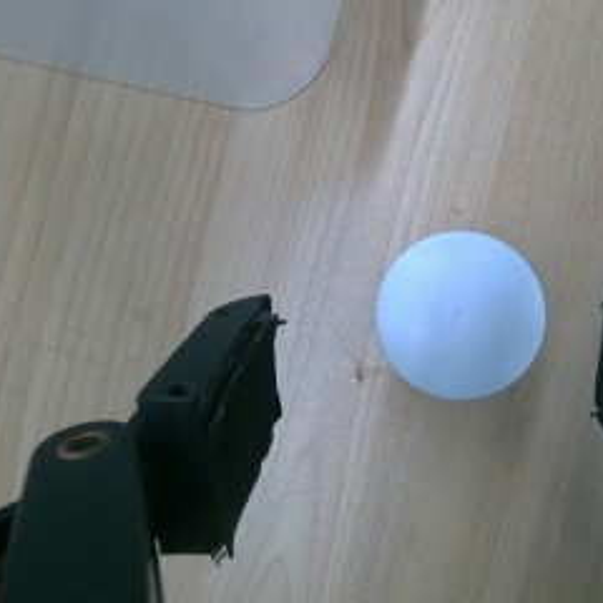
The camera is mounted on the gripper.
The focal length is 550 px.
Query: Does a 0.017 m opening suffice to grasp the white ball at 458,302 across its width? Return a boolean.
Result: False
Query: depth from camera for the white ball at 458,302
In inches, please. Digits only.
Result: 5.0
